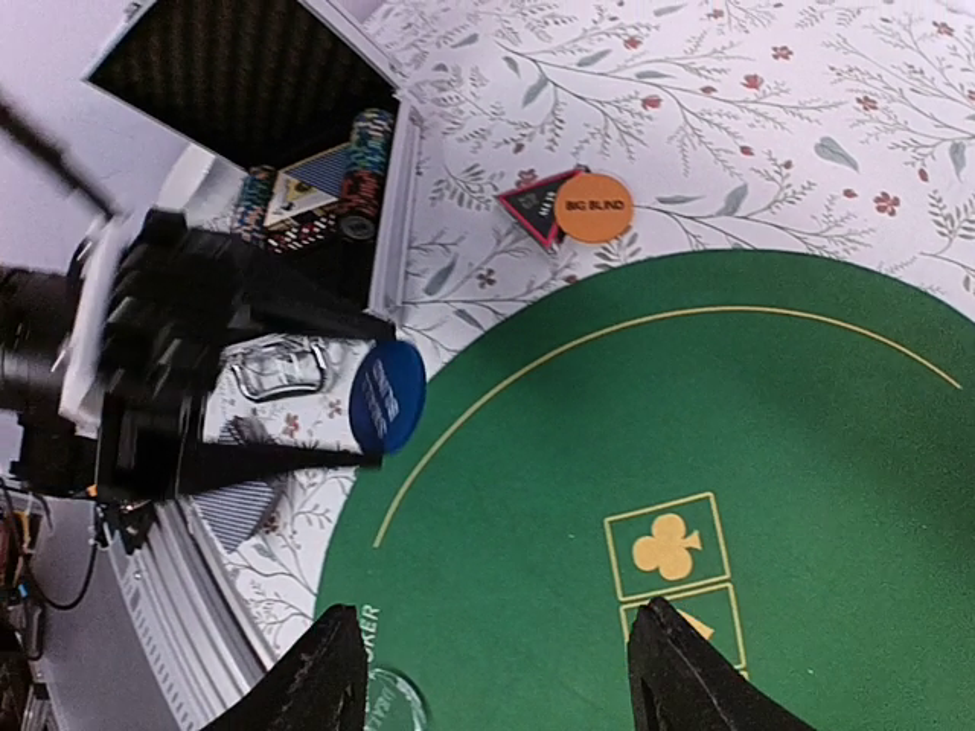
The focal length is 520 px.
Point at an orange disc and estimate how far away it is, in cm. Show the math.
Location: (594, 204)
Edges: (556, 208), (632, 208)
Span in the image = 632 − 556 = 76 px
Physical span ≈ 4.6 cm
Distance from the camera = focal length × physical span ÷ span in the image = 520 × 4.6 ÷ 76 = 31.5 cm
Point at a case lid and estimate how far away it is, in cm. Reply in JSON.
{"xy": [265, 82], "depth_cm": 37.5}
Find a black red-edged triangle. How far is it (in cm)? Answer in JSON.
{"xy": [529, 204], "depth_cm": 32.2}
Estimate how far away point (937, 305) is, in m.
0.20
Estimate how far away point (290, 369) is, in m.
0.39
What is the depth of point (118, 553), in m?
0.45
